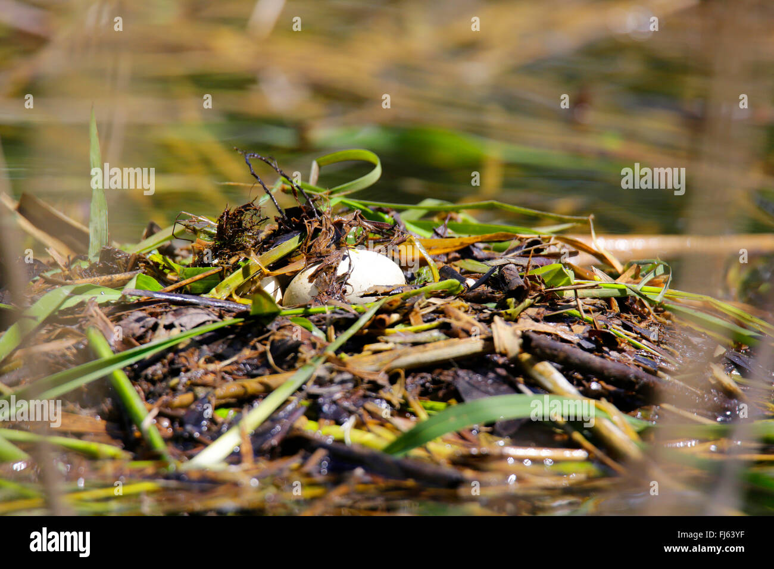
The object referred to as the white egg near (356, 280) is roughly 5 cm long.
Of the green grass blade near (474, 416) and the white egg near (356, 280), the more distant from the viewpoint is the white egg.
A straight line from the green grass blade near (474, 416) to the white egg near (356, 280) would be 10 cm long.
